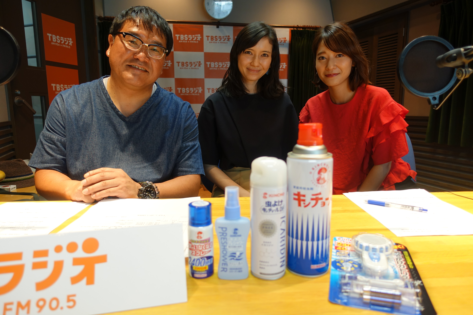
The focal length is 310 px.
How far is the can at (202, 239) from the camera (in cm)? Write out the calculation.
Edges: (200, 200), (201, 278)
Real span: about 12.0 cm
Span in pixels = sqrt((201 - 200)^2 + (278 - 200)^2) = 78 px
Depth = focal length * real span / span in pixels = 310 * 12.0 / 78 = 47.7 cm
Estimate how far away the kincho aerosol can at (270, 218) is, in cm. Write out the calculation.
Edges: (268, 156), (268, 279)
Real span: about 18.8 cm
Span in pixels = 279 - 156 = 123 px
Depth = focal length * real span / span in pixels = 310 * 18.8 / 123 = 47.4 cm
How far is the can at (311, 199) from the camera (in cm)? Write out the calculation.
Edges: (309, 123), (309, 276)
Real span: about 23.9 cm
Span in pixels = 276 - 123 = 153 px
Depth = focal length * real span / span in pixels = 310 * 23.9 / 153 = 48.4 cm
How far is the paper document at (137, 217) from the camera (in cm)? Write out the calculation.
Edges: (58, 231), (187, 256)
Real span: about 29.6 cm
Span in pixels = sqrt((187 - 58)^2 + (256 - 231)^2) = 131 px
Depth = focal length * real span / span in pixels = 310 * 29.6 / 131 = 70.0 cm
